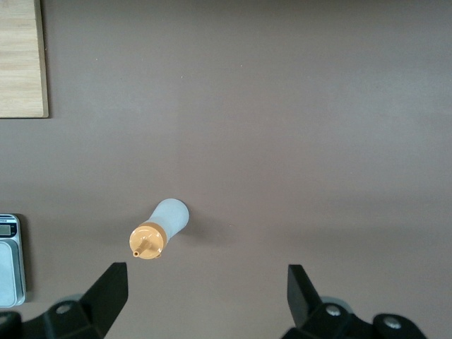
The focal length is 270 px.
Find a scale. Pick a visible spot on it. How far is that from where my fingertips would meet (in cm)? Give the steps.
Where the fingertips would meet: pixel (209, 270), depth ≈ 16.4 cm
Scale: pixel (11, 258), depth ≈ 56.3 cm
Ahead = object depth - fingertip depth = 56.3 - 16.4 = 39.9 cm
Right of the fingertips ≈ -43.8 cm
Down from the fingertips ≈ 12.2 cm
Distance = √(ahead² + right² + down²) = √(39.9² + (-43.8)² + 12.2²) = 60.5 cm
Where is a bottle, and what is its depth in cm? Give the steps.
Location: (150, 238)
Opposite edges: (148, 219), (169, 239)
Apparent size = √((169 - 148)² + (239 - 219)²) = 29 px
Physical size ≈ 4.6 cm
Distance from the camera = focal length × physical size / apparent size = 270 × 4.6 / 29 = 42.8 cm
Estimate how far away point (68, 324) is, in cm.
9.7
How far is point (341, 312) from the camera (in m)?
0.10
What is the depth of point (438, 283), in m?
0.55
